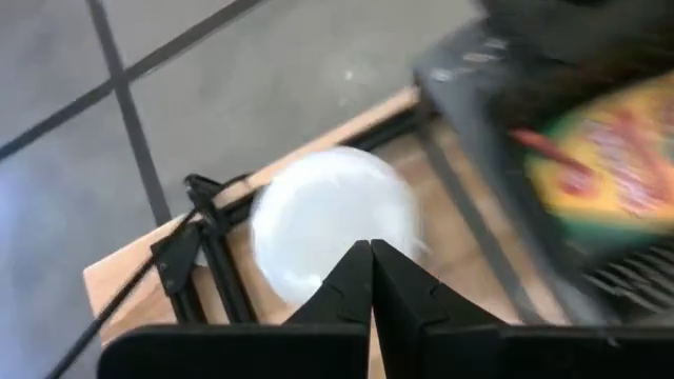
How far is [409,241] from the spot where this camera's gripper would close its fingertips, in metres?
0.069

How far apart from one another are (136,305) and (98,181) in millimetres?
1351

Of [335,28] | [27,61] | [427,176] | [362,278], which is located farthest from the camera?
[27,61]

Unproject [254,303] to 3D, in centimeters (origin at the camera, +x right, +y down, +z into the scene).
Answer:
(-8.8, 11.5, 35.3)

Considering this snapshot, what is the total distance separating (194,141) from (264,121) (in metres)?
0.311

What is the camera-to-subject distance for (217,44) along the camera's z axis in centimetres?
140.2

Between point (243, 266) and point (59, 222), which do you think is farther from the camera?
point (59, 222)

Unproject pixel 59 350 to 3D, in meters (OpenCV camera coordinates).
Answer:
(-1.110, 0.622, 1.339)

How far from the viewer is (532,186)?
0.198 metres

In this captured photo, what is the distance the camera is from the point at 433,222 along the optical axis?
12.94 inches

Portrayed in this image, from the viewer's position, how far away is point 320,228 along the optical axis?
17.8cm

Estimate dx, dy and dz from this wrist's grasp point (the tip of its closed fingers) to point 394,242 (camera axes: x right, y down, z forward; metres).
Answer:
(0.018, 0.006, 0.064)

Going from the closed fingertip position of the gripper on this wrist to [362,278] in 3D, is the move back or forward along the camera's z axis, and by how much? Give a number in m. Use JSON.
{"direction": "back", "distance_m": 0.032}

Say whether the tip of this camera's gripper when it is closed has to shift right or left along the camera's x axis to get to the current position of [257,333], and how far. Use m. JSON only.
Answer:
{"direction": "left", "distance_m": 0.019}

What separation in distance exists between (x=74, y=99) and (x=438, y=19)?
1.622 meters

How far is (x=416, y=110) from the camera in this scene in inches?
13.49

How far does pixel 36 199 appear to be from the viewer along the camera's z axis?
1.509m

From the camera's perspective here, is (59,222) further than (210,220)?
Yes

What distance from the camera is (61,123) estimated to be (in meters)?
1.550

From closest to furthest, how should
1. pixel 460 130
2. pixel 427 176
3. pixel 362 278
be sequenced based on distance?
pixel 362 278 < pixel 460 130 < pixel 427 176

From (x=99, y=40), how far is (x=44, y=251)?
984mm

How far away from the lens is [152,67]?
1.474 meters

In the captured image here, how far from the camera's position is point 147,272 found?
1.204 feet

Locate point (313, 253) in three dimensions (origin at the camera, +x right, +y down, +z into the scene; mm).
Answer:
(-14, 31, 176)

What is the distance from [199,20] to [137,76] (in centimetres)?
36.9

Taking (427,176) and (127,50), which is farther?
(127,50)

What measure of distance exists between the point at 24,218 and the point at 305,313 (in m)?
2.011
